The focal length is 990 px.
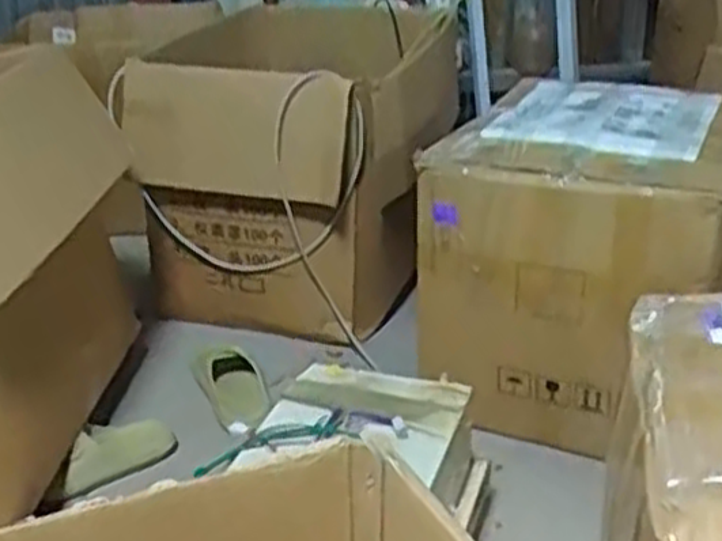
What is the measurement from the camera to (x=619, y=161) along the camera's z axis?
1.382 metres

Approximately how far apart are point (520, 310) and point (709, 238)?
0.268m

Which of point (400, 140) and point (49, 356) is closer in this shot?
point (49, 356)

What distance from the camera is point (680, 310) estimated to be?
3.427ft

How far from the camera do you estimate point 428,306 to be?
1.452 m

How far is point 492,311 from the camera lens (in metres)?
1.420

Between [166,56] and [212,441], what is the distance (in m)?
0.644

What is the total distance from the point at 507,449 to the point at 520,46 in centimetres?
165.8

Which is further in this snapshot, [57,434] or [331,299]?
[331,299]

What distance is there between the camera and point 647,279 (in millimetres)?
1331

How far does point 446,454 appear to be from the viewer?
112.3cm

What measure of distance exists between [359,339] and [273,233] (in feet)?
0.835

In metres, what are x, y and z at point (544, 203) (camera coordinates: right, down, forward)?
(0.246, -0.090, 1.336)

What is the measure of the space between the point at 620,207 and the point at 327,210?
1.677 ft

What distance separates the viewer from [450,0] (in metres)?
2.310

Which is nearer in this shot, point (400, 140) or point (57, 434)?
point (57, 434)

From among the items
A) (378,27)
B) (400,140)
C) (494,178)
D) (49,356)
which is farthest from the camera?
(378,27)

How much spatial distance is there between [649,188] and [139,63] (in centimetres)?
82.6

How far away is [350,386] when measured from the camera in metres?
1.245

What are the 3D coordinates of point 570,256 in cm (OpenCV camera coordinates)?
(28.4, -1.9, 135.4)

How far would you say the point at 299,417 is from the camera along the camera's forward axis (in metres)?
1.134

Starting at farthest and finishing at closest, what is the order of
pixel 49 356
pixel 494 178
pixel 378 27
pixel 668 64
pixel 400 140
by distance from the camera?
1. pixel 668 64
2. pixel 378 27
3. pixel 400 140
4. pixel 494 178
5. pixel 49 356

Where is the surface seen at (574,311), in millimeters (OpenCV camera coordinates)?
(294, 57, 1376)
